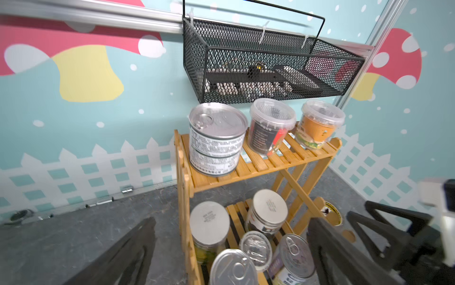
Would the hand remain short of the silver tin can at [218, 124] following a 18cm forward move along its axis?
No.
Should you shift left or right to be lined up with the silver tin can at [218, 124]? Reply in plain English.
It's left for the silver tin can at [218, 124].
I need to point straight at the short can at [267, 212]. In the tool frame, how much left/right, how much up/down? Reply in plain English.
It's 8.7cm to the right and 21.5cm down in the gripper's frame.
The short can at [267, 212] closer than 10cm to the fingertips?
No.
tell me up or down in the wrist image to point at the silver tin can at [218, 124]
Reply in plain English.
It's up.
